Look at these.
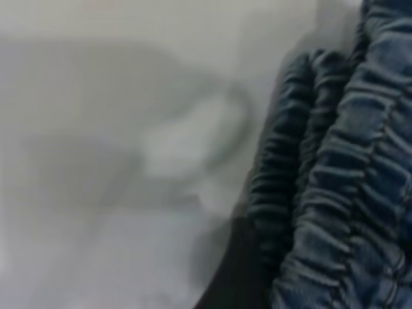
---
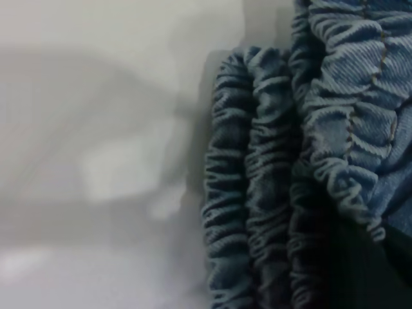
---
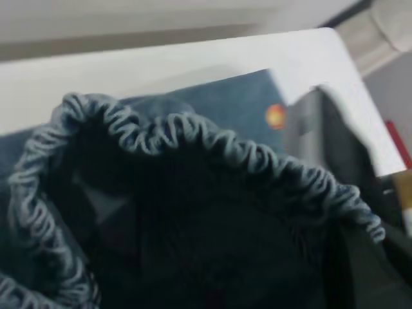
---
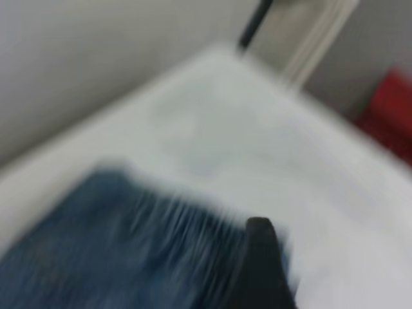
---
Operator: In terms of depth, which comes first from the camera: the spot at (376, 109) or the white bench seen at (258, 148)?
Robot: The white bench seen at (258, 148).
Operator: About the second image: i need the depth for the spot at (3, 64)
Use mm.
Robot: 112 millimeters.
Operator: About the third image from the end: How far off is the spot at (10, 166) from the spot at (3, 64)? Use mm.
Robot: 29 millimeters.
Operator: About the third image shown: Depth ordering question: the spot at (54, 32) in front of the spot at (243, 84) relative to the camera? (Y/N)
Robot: Y.
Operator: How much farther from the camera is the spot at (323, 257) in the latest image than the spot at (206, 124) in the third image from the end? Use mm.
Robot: 263 millimeters.
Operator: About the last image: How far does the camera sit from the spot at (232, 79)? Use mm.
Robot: 530 millimeters.
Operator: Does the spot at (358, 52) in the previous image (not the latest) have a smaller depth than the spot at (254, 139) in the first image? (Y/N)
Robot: N.
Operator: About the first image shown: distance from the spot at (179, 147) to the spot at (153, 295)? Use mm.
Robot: 52 millimeters.
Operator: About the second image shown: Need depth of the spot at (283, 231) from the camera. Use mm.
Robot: 119 millimeters.
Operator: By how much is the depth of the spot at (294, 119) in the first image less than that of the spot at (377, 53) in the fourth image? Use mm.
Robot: 1116 millimeters.
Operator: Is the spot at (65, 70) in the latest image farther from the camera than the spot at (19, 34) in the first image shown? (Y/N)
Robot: Y.
